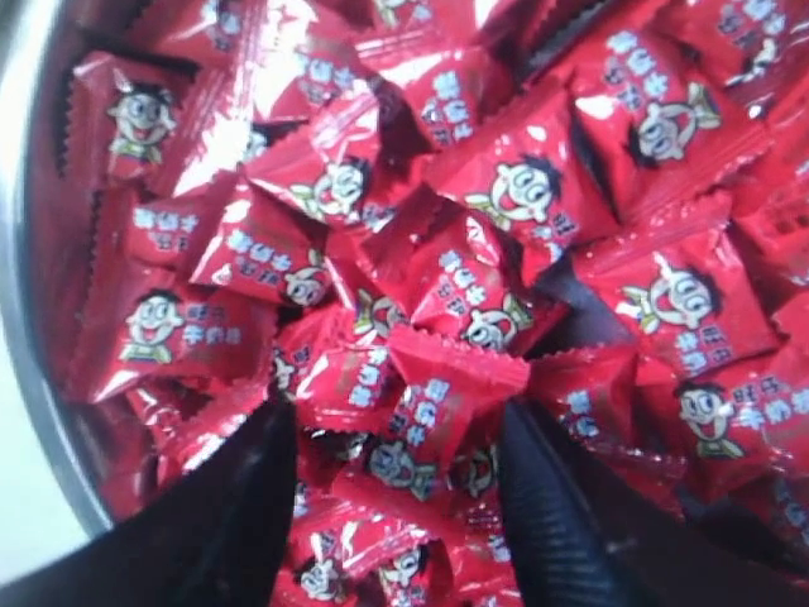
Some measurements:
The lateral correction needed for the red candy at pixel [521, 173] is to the right.
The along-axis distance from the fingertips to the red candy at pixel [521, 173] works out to 0.011 metres.
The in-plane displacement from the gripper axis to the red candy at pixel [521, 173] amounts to 0.022 metres to the right and 0.050 metres up.
